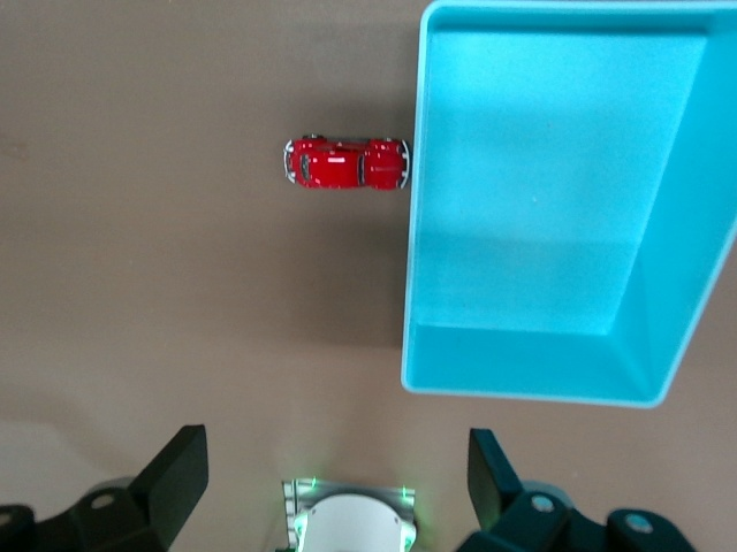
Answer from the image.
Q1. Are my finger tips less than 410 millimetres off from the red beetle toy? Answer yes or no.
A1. yes

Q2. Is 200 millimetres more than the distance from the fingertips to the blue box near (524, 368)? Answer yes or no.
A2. no

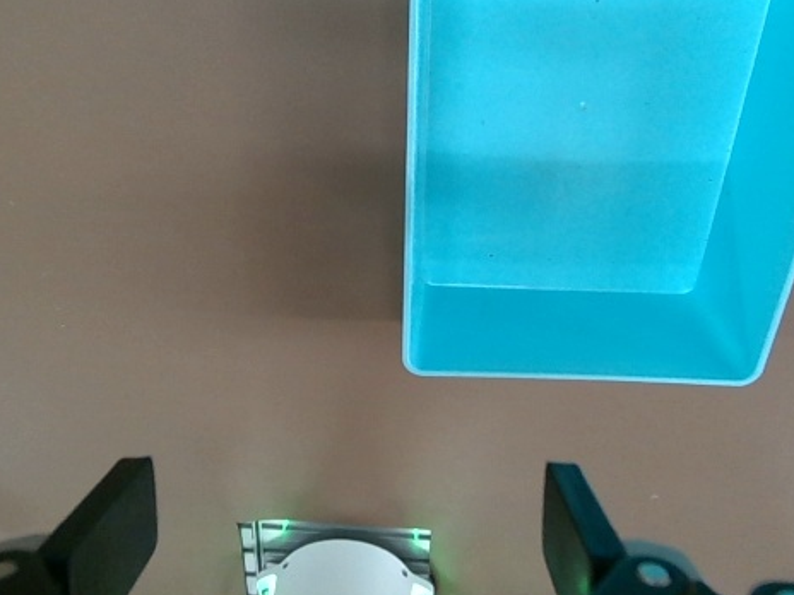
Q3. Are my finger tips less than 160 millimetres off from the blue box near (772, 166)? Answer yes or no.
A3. no

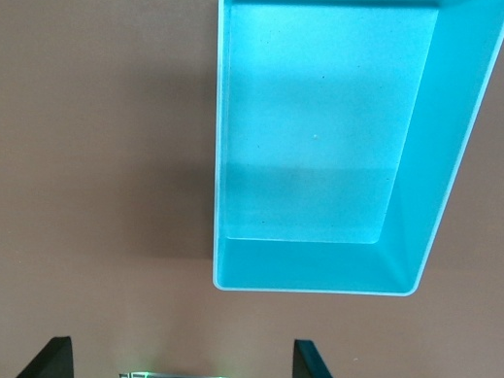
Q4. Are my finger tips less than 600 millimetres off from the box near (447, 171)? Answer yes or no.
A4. yes

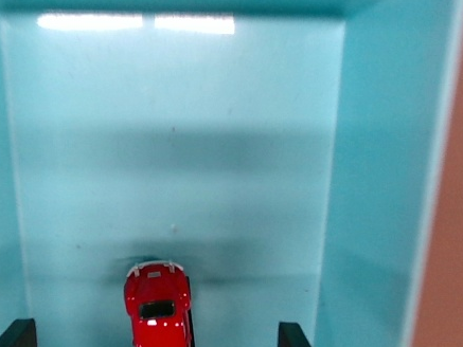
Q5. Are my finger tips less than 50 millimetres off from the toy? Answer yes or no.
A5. no

